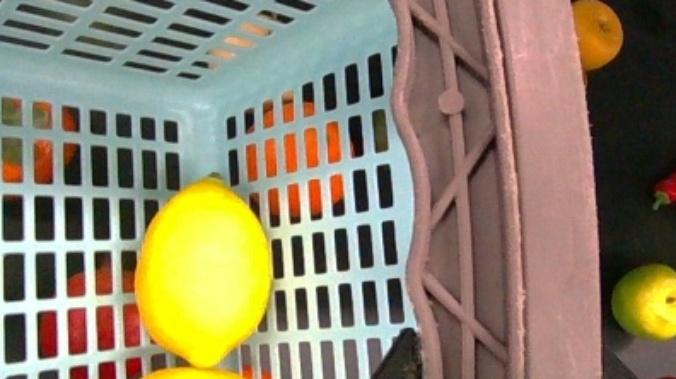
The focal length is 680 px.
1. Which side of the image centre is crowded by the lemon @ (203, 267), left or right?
left
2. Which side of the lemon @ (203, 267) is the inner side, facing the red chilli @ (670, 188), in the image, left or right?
right
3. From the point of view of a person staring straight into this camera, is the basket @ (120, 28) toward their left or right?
right
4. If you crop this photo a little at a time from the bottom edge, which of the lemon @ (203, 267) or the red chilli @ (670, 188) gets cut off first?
the lemon
